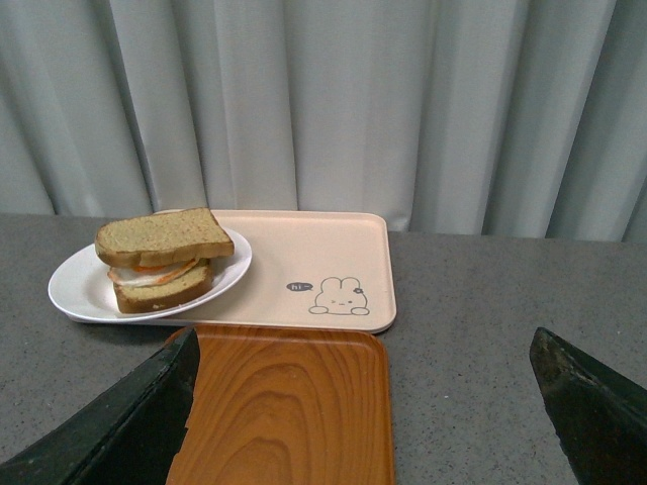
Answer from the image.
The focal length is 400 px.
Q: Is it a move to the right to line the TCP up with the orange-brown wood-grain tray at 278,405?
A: No
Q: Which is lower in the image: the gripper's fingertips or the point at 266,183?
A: The gripper's fingertips
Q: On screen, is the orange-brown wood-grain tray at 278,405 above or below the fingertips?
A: Below
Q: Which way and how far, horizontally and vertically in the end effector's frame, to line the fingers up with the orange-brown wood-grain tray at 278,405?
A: 4.8 centimeters to the left and 22.7 centimeters down
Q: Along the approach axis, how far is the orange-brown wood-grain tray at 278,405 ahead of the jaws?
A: Approximately 15.9 centimeters
